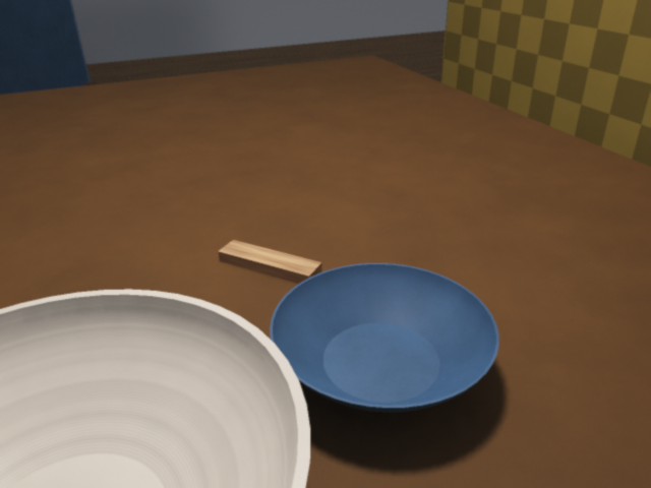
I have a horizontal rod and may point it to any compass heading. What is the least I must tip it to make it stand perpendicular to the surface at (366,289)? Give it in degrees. 47 deg
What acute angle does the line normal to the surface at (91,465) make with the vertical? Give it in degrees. 0 deg
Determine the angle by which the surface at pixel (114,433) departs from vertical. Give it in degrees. 62 deg
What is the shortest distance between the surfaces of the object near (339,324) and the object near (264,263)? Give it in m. 0.036 m
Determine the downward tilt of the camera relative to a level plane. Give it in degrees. 30 deg
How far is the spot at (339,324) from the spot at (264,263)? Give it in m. 0.081 m
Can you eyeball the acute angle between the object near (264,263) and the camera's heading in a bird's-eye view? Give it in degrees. 62 deg
